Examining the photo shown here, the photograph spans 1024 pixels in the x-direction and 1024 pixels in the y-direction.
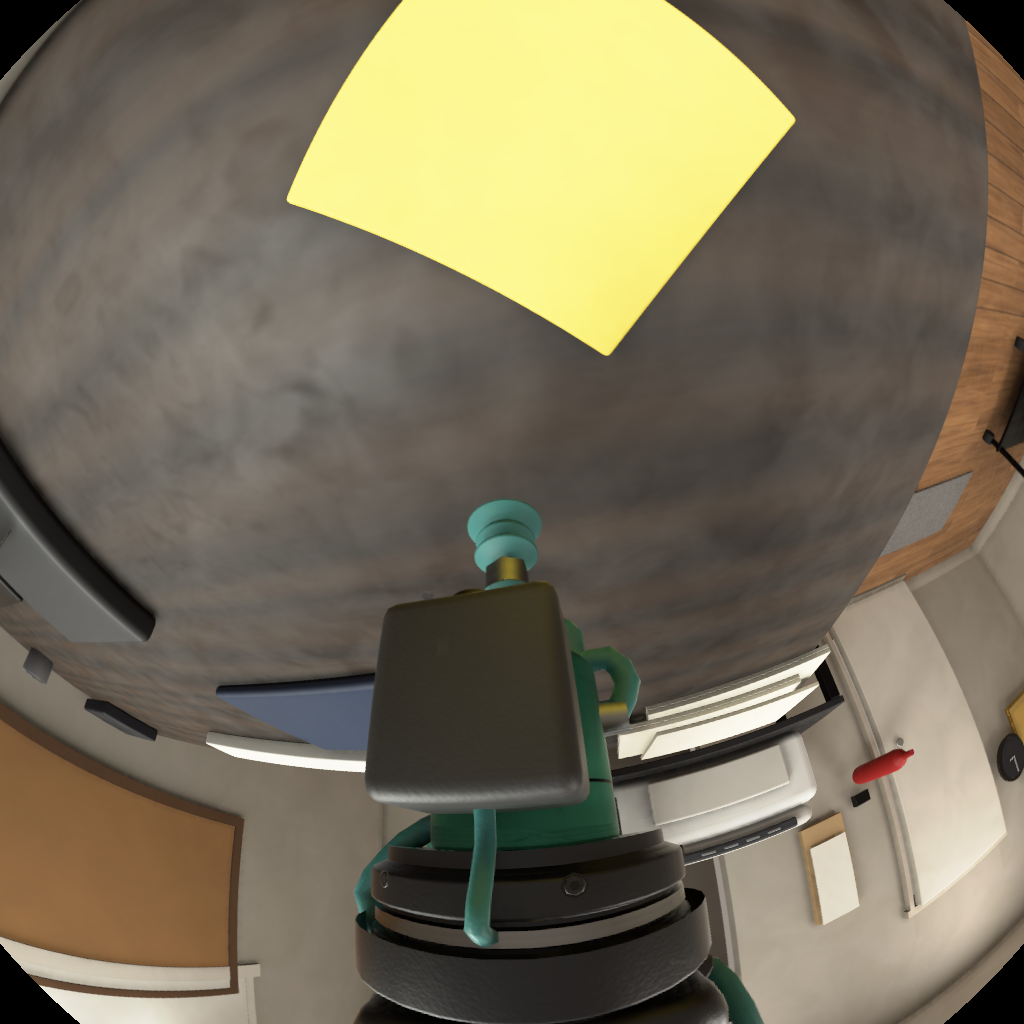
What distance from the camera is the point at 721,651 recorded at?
32.0 cm

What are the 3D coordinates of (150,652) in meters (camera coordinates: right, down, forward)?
(-0.394, 0.153, 0.295)

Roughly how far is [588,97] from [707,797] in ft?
5.057

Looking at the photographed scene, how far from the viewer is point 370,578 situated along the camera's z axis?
0.697ft

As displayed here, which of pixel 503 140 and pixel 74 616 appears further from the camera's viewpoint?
pixel 74 616

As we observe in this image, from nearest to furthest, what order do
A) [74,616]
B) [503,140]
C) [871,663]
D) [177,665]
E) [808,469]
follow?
[503,140] < [808,469] < [74,616] < [177,665] < [871,663]

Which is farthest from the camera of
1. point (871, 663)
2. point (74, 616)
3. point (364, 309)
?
point (871, 663)

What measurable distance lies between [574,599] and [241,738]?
635 mm

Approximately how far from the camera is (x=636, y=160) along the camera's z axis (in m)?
0.082

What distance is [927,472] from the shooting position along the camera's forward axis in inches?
47.35

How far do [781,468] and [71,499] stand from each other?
1.417 feet

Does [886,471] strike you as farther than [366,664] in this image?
No

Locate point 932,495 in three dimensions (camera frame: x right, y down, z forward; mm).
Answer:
(2213, -87, 1293)

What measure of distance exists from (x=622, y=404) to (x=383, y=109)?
0.133 metres

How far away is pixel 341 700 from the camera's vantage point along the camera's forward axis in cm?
30.7

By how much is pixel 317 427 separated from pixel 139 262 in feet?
0.352

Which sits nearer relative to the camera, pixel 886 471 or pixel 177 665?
pixel 886 471

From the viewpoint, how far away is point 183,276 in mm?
94

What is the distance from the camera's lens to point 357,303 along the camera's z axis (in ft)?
0.377

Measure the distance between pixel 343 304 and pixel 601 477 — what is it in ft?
0.409

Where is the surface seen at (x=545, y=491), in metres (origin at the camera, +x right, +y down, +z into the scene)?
(0.015, -0.009, 0.177)

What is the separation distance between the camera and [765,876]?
112.7 centimetres

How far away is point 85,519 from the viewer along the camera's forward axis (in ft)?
0.541
